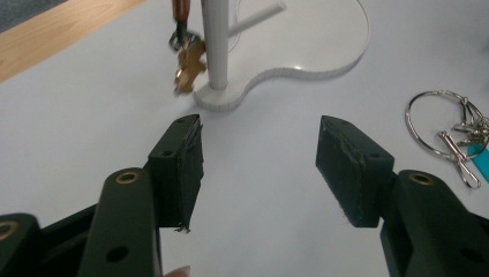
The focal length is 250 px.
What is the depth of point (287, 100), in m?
0.280
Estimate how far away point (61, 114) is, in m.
0.253
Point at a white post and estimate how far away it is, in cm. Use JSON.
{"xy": [212, 30], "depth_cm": 19.2}
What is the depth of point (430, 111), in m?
0.290
